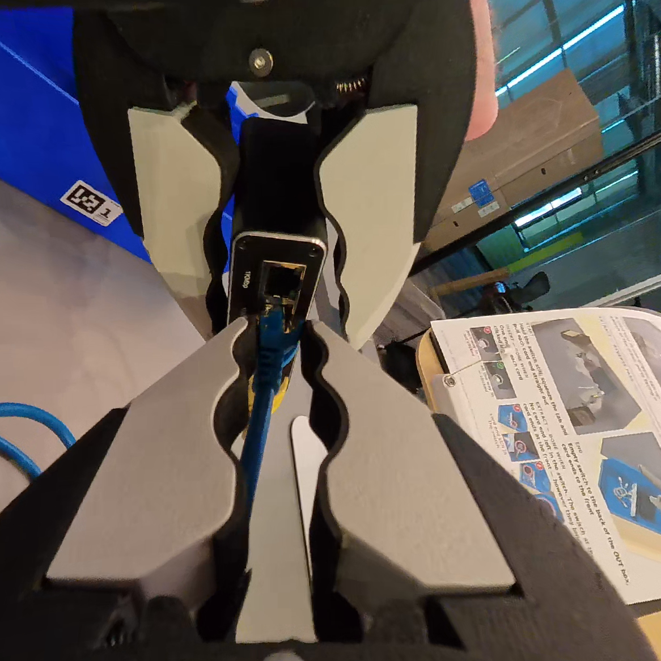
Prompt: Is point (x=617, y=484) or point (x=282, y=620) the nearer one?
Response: point (x=282, y=620)

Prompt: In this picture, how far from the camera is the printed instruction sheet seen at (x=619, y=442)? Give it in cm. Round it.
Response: ~47 cm

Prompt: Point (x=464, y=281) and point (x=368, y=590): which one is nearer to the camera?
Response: point (x=368, y=590)

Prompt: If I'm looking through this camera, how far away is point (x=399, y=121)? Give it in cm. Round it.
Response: ~12 cm

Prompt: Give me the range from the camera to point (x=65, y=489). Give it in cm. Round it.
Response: ~7 cm

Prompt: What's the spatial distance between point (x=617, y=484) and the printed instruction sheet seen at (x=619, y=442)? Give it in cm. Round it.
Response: ~4 cm

